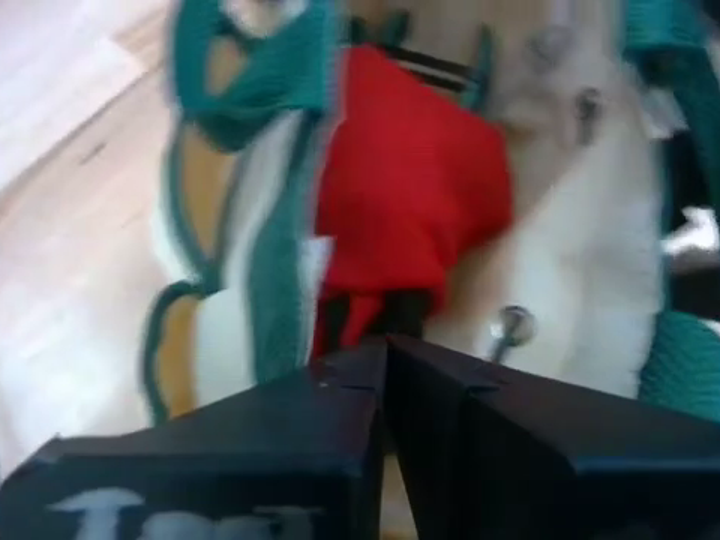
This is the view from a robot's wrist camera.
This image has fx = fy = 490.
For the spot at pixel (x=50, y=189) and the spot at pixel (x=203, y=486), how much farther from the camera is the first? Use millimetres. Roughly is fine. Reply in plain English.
The additional distance from the camera to the spot at pixel (x=50, y=189), beyond the spot at pixel (x=203, y=486), is 159mm.
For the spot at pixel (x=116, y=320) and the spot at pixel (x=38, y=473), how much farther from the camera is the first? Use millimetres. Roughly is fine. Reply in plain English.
The additional distance from the camera to the spot at pixel (x=116, y=320), beyond the spot at pixel (x=38, y=473), is 156mm.
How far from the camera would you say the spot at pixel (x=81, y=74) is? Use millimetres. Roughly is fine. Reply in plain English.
The camera is separated from the spot at pixel (x=81, y=74) by 211mm.
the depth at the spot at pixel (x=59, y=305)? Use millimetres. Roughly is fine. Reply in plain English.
From the lens, the spot at pixel (x=59, y=305) is about 183mm away.
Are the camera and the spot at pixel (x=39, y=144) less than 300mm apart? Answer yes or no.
Yes
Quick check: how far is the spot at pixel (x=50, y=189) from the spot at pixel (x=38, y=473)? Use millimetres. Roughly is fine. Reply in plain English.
The distance from the spot at pixel (x=50, y=189) to the spot at pixel (x=38, y=473) is 197mm.
